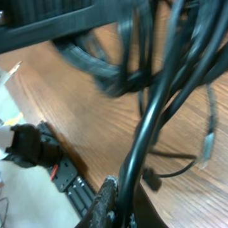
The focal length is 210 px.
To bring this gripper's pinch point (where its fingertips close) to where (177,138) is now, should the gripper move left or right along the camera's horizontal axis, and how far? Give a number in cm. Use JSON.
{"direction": "right", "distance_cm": 13.1}

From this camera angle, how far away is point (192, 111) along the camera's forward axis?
439mm

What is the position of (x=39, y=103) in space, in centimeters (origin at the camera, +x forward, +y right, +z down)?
(74.3, -26.1, -3.7)

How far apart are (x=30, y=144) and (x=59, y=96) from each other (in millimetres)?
277

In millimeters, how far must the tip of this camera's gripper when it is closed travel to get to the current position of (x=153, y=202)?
352

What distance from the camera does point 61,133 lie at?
62.4 centimetres

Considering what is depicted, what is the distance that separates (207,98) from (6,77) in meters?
0.87

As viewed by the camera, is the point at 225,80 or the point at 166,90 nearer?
the point at 166,90

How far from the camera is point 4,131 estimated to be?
42.8cm

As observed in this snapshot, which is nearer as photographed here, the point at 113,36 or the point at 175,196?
the point at 175,196

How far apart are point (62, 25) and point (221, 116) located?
1.282 ft

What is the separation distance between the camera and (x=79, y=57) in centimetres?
11.1

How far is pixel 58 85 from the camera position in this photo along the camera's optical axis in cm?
73.0

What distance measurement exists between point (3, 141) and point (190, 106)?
0.40m

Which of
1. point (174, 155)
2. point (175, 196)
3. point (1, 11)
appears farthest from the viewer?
point (174, 155)

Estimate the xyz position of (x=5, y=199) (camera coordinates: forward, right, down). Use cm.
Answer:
(189.9, -96.9, 76.9)

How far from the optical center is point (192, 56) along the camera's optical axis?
7.7cm

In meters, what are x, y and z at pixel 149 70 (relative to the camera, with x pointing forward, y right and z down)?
(0.093, 0.016, -0.020)

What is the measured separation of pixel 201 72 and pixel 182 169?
14.38 inches

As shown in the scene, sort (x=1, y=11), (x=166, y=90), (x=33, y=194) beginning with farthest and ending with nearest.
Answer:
(x=33, y=194), (x=1, y=11), (x=166, y=90)

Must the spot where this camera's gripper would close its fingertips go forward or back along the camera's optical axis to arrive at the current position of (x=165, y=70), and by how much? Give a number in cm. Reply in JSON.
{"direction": "back", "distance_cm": 1.7}

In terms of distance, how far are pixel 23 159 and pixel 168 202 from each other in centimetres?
31.1

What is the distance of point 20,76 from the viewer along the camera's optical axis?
0.89 meters

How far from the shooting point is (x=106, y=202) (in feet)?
0.23

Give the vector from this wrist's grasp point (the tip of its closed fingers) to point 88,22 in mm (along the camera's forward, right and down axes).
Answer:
(7, -19, -79)

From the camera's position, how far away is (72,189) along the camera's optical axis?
49.7cm
